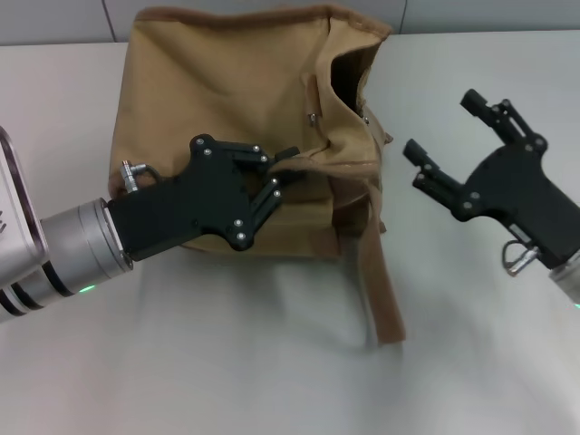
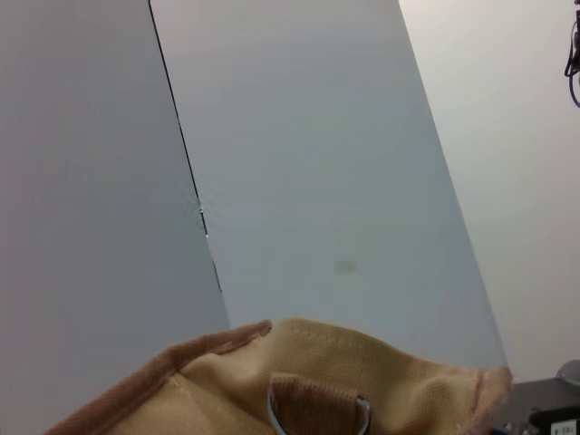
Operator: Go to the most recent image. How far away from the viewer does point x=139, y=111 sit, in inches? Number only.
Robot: 29.1
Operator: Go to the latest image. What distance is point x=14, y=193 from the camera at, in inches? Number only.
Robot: 22.2
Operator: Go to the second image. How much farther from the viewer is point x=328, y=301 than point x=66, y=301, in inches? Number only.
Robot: 9.3
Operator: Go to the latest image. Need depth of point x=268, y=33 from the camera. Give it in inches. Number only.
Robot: 33.6
